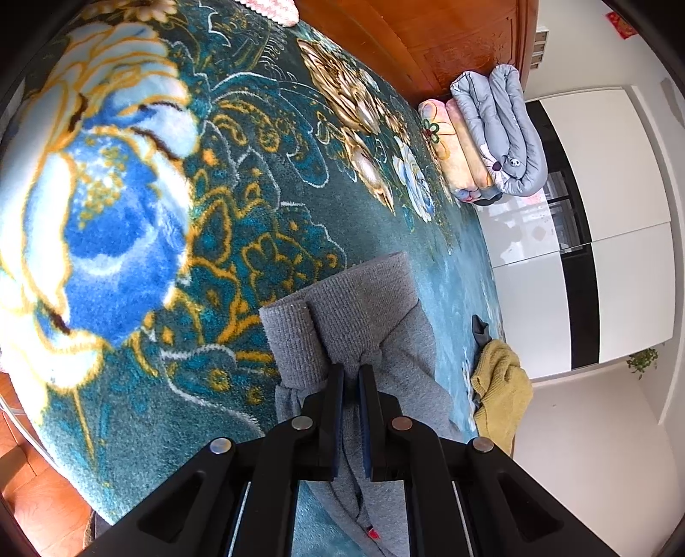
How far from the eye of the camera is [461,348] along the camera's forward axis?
0.489 metres

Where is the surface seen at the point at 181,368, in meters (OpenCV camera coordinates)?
(-0.067, 0.027, 0.089)

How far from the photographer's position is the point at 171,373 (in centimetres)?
8.5

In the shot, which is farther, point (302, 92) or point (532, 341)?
point (532, 341)

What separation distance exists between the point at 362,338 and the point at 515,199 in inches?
73.22

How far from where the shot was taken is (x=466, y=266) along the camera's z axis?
0.705 meters

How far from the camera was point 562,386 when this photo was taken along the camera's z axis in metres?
2.496

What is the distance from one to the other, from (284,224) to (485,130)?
0.853m

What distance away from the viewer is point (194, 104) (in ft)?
0.342

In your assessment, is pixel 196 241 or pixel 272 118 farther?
pixel 272 118

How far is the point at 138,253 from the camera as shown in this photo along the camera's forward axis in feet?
0.264

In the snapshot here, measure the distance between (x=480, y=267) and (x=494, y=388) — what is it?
2.208ft

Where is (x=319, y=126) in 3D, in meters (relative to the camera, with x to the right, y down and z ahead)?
(-0.028, -0.183, 0.231)

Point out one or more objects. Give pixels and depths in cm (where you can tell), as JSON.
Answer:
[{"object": "grey knit garment", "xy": [355, 317], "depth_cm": 13.4}, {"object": "wooden headboard", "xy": [420, 38]}, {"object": "yellow sweater", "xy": [498, 385], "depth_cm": 48.9}, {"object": "teal flowered blanket", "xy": [240, 171], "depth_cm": 13.4}]

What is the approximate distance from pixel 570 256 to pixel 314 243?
4808mm

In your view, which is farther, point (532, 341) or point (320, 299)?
point (532, 341)

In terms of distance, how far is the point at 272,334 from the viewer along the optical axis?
0.383 feet

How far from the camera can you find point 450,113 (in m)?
0.710
